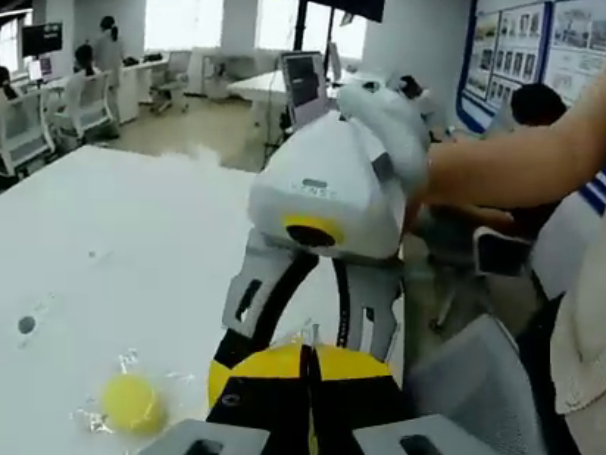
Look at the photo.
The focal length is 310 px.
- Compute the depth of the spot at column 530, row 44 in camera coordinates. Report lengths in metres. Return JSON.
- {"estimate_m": 1.75}
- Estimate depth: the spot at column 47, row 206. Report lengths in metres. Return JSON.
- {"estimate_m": 0.65}
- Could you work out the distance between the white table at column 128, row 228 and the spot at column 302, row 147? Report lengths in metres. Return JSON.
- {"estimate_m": 0.64}
